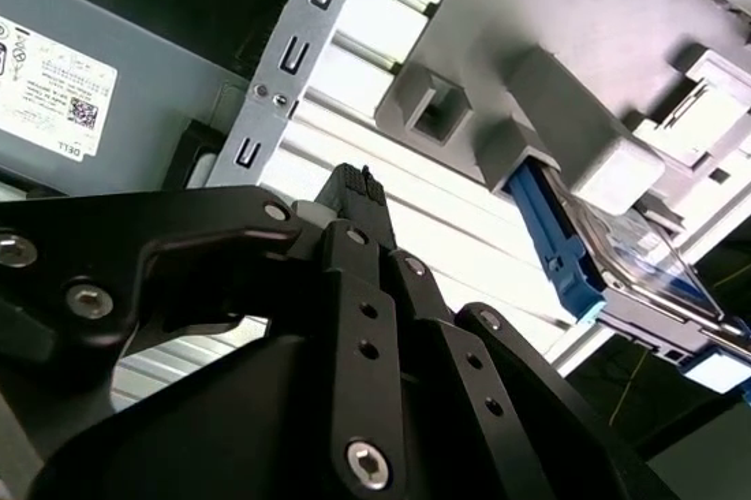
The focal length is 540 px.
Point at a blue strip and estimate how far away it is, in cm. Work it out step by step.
Pixel: (559, 252)
Opposite edges: (538, 253), (574, 235)
Apparent span = √((574 - 538)² + (253 - 235)²) = 40 px
Actual span ≈ 1.9 cm
Distance = focal length × actual span / apparent span = 540 × 1.9 / 40 = 25.6 cm
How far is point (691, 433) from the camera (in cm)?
166.7
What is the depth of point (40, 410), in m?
0.067
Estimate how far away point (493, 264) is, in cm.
42.0
